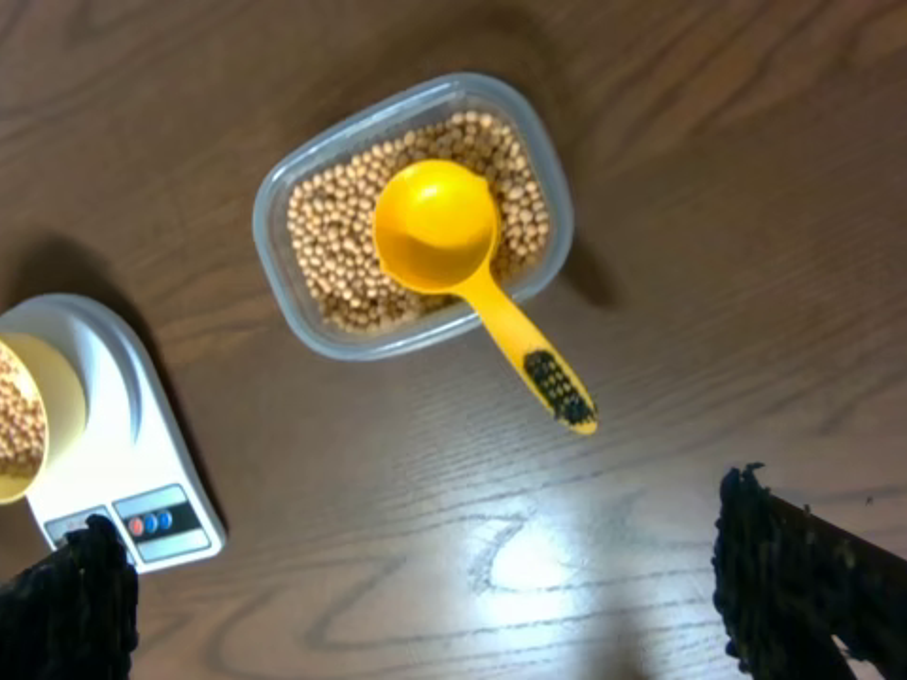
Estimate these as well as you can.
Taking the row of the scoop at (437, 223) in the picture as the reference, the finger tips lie below it.
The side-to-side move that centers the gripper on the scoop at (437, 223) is 17 mm to the right.
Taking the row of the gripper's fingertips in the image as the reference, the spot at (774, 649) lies below it.
